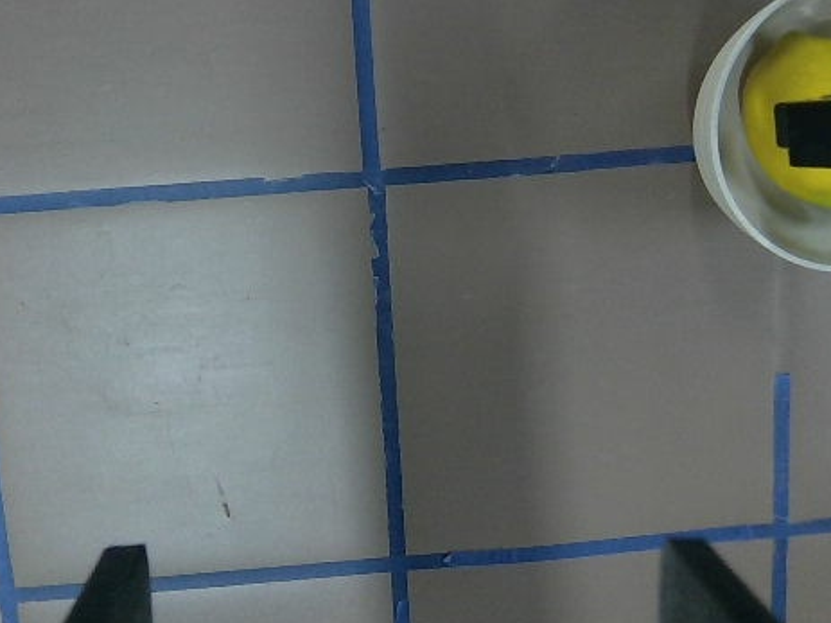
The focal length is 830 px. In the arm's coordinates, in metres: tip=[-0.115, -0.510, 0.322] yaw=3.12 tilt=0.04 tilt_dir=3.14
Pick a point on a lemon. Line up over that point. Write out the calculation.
Lemon: pixel (806, 67)
Going straight down, the gripper lands at: (338, 295)
Offset right in the picture ≈ 0.242 m
Offset up in the picture ≈ 0.121 m
Picture right, in the arm's axes = (cos(yaw), sin(yaw)) = (cos(3.12), sin(3.12)) = (-1.000, 0.022)
Picture up, in the arm's axes = (-sin(yaw), cos(yaw)) = (-0.022, -1.000)
Move = offset right × picture right + offset up × picture up = 0.242 × (-1.000, 0.022) + 0.121 × (-0.022, -1.000) = (-0.245, -0.116) m
New position = tip + move = (-0.115, -0.510) + (-0.245, -0.116) = (-0.360, -0.626) m
Distance to move = √((-0.245)² + (-0.116)²) = 0.271 m
Lined up before moving (within 0.02 m)? 0.271 ≥ 0.02, so no
